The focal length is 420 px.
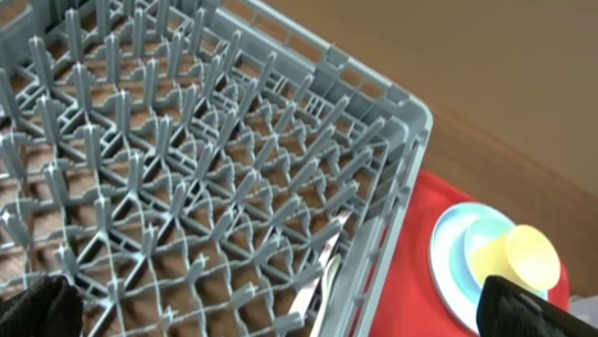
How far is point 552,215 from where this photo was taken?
2.255 feet

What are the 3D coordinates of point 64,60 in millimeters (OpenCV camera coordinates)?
(-293, -134, 499)

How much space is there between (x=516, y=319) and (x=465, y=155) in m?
0.640

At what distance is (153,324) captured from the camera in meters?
0.414

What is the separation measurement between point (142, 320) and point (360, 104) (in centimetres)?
38.7

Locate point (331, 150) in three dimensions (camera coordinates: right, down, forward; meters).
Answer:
(0.043, -0.025, 0.564)

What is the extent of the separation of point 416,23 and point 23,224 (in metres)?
0.563

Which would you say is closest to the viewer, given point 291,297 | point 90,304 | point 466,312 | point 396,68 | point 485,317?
point 485,317

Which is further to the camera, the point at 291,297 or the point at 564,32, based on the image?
the point at 564,32

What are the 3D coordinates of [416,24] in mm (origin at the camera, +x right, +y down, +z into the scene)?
(175, -214, 618)

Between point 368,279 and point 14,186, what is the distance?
15.32 inches

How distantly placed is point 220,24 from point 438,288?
460mm

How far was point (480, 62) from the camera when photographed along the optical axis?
2.050ft

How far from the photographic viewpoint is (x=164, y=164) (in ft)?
1.597

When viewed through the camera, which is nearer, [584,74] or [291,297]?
[291,297]

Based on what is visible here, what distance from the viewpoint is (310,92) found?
609mm

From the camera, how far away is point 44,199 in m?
0.430

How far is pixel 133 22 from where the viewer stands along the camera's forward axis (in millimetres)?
542

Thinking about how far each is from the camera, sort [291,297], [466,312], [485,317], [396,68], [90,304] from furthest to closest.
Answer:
[396,68] > [466,312] > [291,297] > [90,304] > [485,317]

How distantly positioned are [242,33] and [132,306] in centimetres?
37.4

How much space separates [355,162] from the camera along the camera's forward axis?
0.551 metres

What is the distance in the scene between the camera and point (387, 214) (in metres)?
0.488
